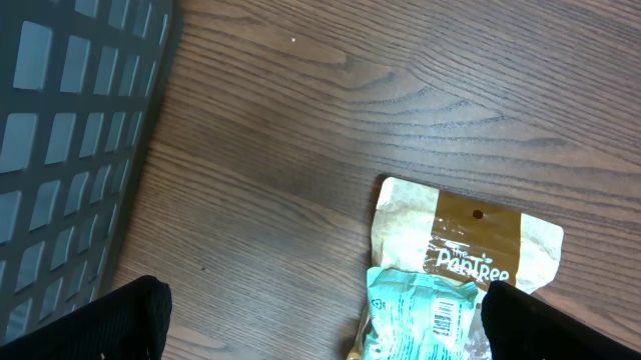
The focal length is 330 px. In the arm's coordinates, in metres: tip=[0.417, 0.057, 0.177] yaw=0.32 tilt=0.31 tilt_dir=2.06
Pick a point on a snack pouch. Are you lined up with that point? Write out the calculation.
Snack pouch: pixel (422, 308)
Going straight down, the gripper lands at: (332, 188)
Error right in the image ≈ 0.068 m
Error up in the image ≈ -0.078 m
Image right, in the arm's axes = (cos(yaw), sin(yaw)) = (cos(0.32), sin(0.32)) = (0.949, 0.315)
Image up, in the arm's axes = (-sin(yaw), cos(yaw)) = (-0.315, 0.949)
Move = error right · image right + error up · image up = 0.068 · (0.949, 0.315) + (-0.078) · (-0.315, 0.949) = (0.089, -0.053) m
New position = tip + move = (0.417, 0.057) + (0.089, -0.053) = (0.506, 0.004) m
Distance to move = √(0.089² + (-0.053)²) = 0.104 m
Lined up (within 0.02 m)? 0.104 ≥ 0.02, so no
